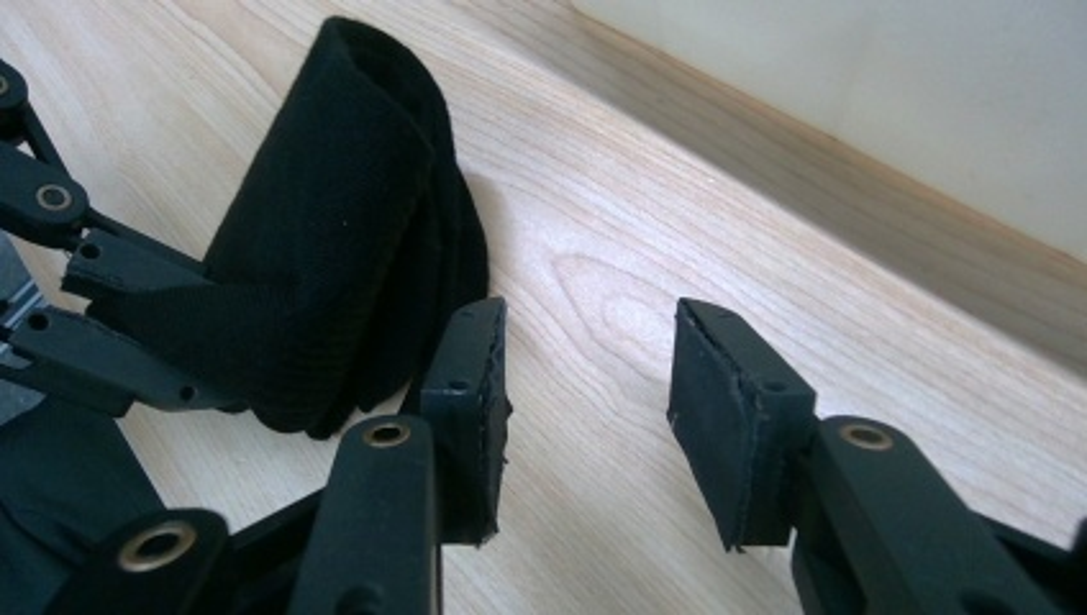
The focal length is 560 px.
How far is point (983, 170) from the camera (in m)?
0.120
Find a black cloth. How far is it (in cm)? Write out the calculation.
Location: (293, 321)
Edges: (217, 384), (445, 110)
Apparent span = sqrt((445 - 217)^2 + (384 - 110)^2) = 356 px
True span ≈ 8.3 cm
Distance = focal length * true span / apparent span = 560 * 8.3 / 356 = 13.1 cm
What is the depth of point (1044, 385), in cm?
12.2
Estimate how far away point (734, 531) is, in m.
0.073
